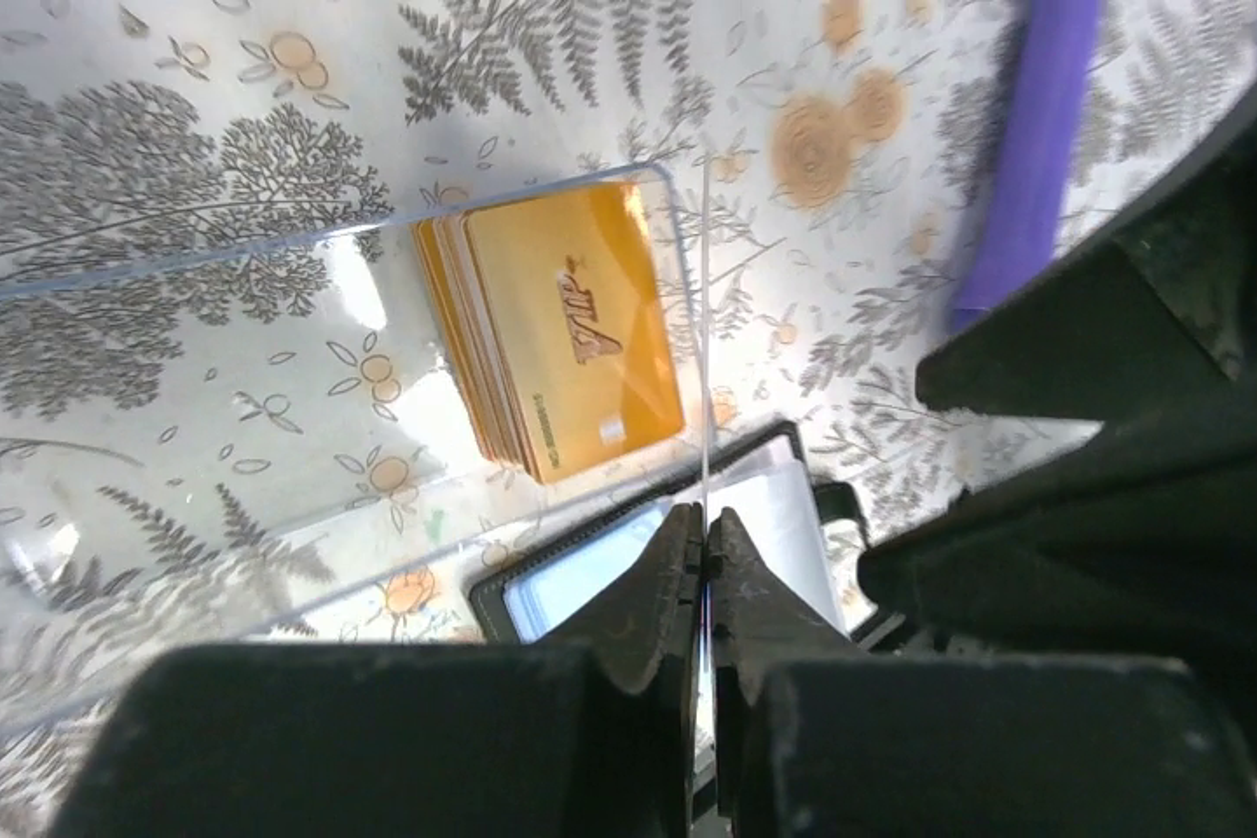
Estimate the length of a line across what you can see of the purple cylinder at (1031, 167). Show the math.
True size: about 3.2 cm
Edges: (999, 159), (1066, 177)
Size in the image = sqrt((1066 - 999)^2 + (177 - 159)^2) = 69 px
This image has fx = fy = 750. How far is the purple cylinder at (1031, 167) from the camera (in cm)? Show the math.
Distance = focal length * true size / size in the image = 750 * 3.2 / 69 = 34.8 cm
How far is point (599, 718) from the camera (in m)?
0.04
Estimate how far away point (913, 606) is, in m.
0.13
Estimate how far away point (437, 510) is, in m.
0.27
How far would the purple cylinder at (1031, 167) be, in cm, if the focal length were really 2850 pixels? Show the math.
Distance = focal length * true size / size in the image = 2850 * 3.2 / 69 = 132.2 cm
